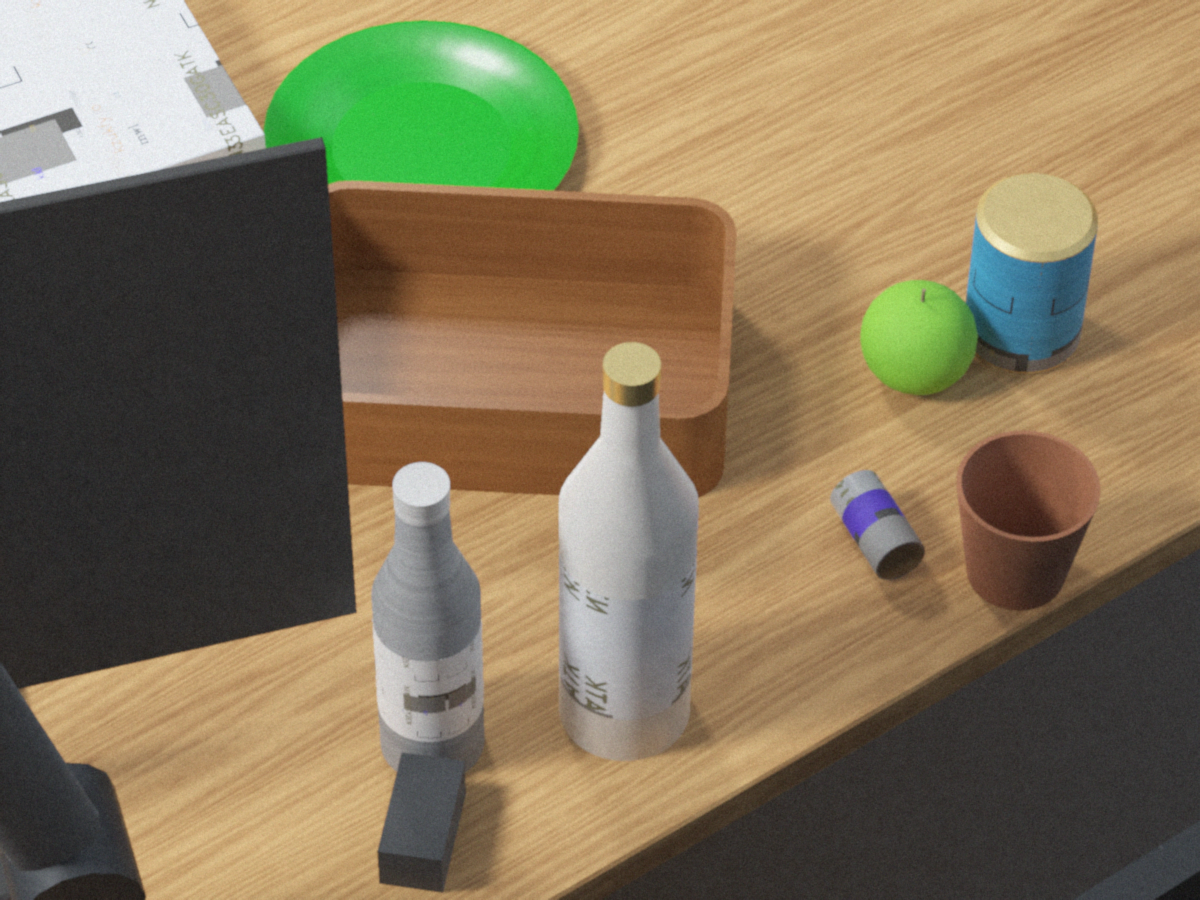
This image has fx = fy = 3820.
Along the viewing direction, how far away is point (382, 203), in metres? approximately 2.38 m
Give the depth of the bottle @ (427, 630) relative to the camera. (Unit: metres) approximately 2.07 m
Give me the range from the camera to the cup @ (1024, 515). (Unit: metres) approximately 2.28 m
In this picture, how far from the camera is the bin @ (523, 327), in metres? approximately 2.40 m
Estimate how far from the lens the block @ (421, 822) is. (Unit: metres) approximately 2.12 m
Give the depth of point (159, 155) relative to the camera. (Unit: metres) approximately 2.42 m
